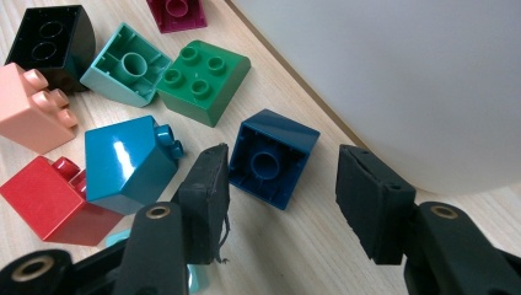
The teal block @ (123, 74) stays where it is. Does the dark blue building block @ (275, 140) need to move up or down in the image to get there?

up

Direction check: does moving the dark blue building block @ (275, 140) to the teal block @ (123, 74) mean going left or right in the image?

left

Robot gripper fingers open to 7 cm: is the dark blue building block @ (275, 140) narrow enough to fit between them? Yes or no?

yes

